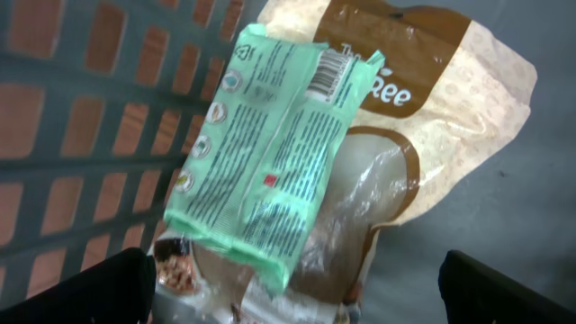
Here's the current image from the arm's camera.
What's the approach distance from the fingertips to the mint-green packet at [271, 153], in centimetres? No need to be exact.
6cm
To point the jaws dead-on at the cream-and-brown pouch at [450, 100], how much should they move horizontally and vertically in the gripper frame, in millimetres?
Right 77mm / up 38mm
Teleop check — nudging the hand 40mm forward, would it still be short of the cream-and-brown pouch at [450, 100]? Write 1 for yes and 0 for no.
1
